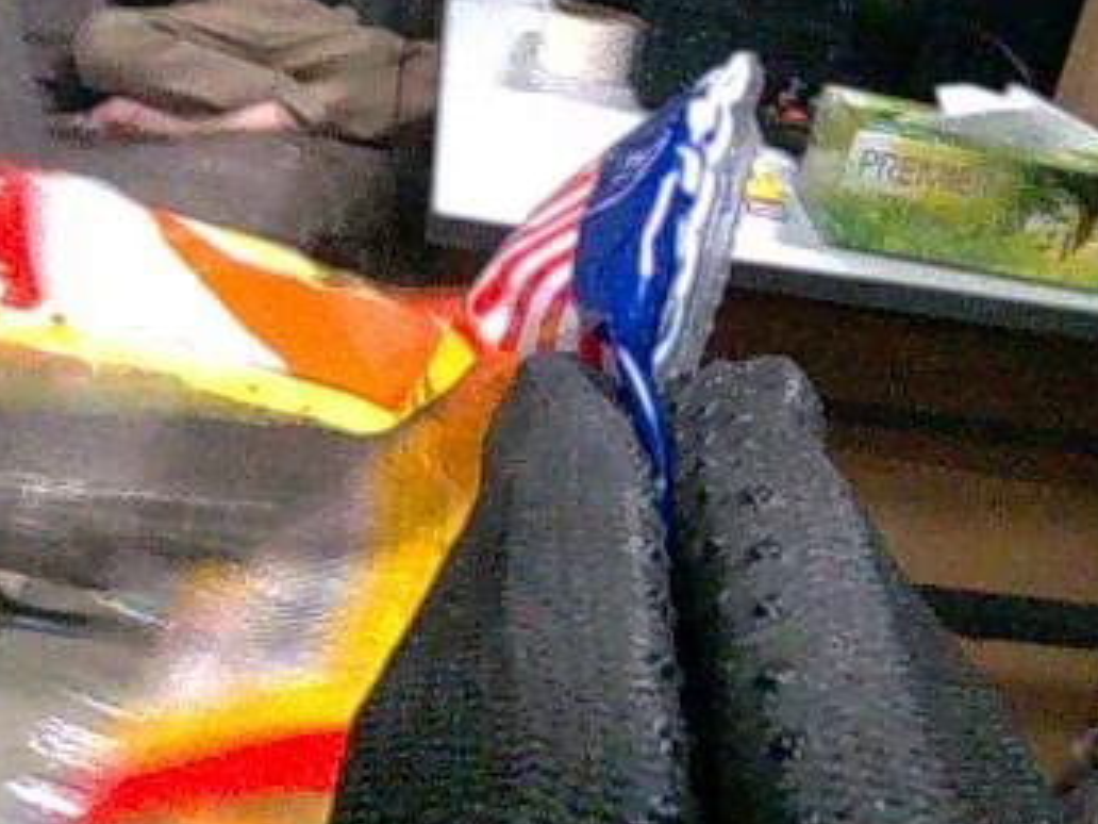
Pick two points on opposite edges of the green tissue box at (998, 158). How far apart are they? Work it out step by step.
Real size ≈ 9.6 cm
Edges: (979, 266), (1010, 93)
Apparent size = sqrt((1010 - 979)^2 + (266 - 93)^2) = 176 px
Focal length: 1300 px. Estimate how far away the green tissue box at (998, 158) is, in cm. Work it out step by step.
Depth = focal length * real size / apparent size = 1300 * 9.6 / 176 = 70.9 cm
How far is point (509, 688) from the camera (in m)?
0.060
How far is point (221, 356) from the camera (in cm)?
13.8
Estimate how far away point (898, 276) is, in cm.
69.0
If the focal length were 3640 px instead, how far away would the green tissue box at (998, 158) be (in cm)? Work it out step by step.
Depth = focal length * real size / apparent size = 3640 * 9.6 / 176 = 198.5 cm
